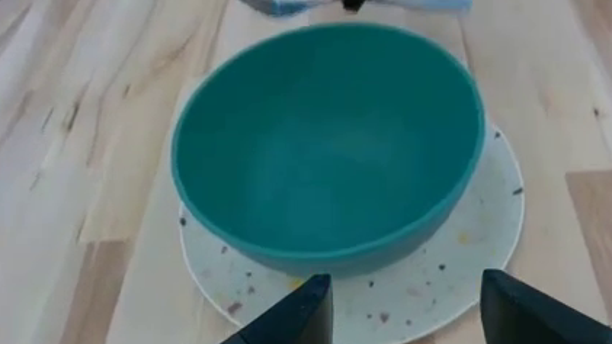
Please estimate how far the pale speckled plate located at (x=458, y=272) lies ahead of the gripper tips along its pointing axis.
Ignoring sideways offset, the pale speckled plate located at (x=458, y=272) is ahead of the fingertips along the tool axis by 5.0 inches.
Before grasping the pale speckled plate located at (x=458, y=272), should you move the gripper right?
Yes
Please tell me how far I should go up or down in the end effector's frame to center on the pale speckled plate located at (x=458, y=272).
The TCP, moving up or down in the gripper's frame to center on the pale speckled plate located at (x=458, y=272), needs to go 2.4 inches down.
